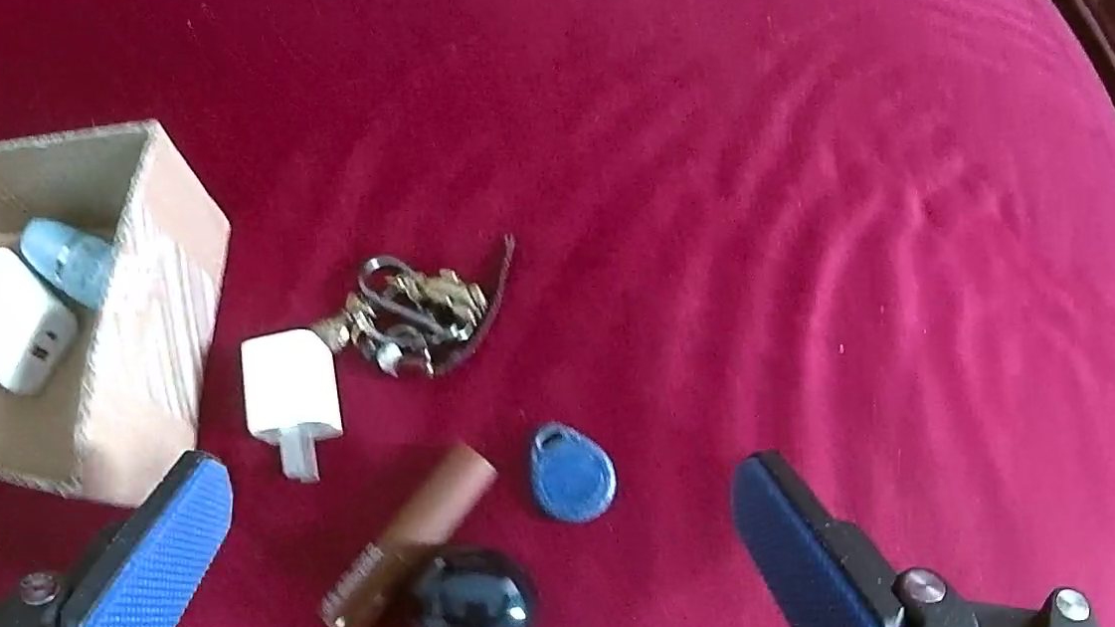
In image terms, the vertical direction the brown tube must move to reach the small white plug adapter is up.
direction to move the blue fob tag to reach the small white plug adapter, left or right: left
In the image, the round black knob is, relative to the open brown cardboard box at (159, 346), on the right.
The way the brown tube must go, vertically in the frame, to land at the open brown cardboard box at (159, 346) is up.
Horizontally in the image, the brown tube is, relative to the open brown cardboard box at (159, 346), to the right.
